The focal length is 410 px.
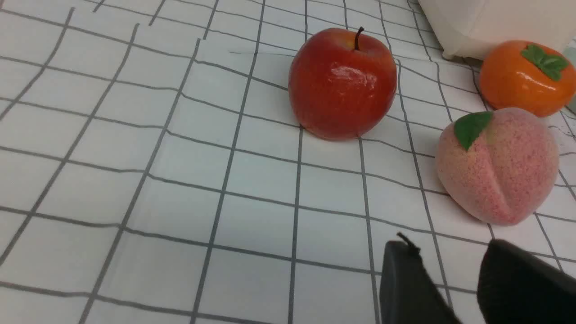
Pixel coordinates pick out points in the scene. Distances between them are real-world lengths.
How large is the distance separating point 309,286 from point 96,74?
210 millimetres

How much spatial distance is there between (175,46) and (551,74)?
0.330 meters

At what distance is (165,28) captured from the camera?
357mm

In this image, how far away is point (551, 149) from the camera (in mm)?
254

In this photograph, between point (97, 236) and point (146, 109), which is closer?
point (97, 236)

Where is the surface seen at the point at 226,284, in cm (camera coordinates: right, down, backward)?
(-3.3, 6.0, -20.9)

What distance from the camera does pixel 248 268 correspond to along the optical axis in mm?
218

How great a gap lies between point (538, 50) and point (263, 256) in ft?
1.111

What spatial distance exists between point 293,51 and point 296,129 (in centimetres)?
11.2

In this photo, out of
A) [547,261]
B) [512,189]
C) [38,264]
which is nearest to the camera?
[38,264]

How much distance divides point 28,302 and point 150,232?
6.1cm

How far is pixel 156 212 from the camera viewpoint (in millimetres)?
227

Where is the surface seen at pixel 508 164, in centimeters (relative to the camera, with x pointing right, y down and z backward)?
(13.2, -0.2, -24.7)

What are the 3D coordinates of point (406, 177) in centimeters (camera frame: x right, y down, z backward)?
(8.5, 0.8, -30.1)

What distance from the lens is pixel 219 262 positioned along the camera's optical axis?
0.709ft

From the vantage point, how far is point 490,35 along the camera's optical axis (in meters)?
0.414

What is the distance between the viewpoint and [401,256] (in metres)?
0.103

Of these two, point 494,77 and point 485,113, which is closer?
point 485,113

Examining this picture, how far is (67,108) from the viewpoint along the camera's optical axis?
263 millimetres

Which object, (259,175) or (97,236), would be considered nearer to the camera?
(97,236)

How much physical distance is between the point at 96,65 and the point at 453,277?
0.283 metres

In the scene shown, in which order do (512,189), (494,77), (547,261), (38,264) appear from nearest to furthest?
(38,264)
(512,189)
(547,261)
(494,77)

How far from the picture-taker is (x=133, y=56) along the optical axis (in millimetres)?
315
